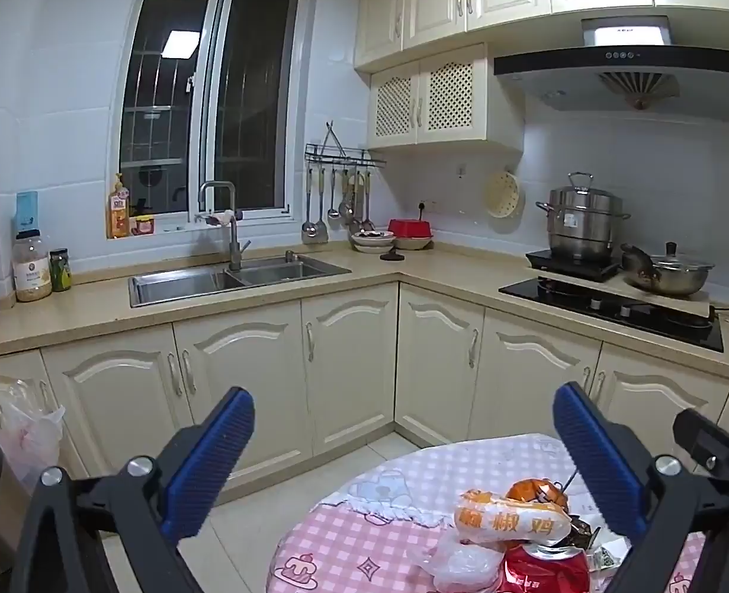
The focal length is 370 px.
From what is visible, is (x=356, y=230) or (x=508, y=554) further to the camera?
(x=356, y=230)

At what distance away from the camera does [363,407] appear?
147.2 cm

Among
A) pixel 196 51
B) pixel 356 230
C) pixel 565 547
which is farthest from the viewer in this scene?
pixel 356 230

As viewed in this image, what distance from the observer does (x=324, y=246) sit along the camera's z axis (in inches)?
72.78

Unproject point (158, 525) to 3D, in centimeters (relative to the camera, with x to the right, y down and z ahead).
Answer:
(-4.4, 4.7, 5.6)

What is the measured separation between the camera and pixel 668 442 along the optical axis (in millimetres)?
668

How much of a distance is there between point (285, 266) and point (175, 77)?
1044 mm

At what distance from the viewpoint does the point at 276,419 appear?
1222 mm

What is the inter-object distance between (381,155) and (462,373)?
1285 mm

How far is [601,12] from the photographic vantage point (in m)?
0.70

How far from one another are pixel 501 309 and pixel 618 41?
97.6 cm

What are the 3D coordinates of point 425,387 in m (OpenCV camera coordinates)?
(0.239, 0.364, 1.410)

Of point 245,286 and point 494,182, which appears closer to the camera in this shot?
point 245,286

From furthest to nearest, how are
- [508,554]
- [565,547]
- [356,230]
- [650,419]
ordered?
1. [356,230]
2. [650,419]
3. [508,554]
4. [565,547]

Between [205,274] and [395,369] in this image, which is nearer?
[205,274]

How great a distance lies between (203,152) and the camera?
1457mm

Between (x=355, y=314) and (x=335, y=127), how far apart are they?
101.8cm

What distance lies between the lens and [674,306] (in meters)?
0.74

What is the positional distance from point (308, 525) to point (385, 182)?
6.109 feet

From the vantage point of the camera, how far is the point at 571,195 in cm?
102.8

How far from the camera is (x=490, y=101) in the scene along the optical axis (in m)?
1.25

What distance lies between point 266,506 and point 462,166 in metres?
1.80

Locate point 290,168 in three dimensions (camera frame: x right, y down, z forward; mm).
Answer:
(-375, -623, 1698)
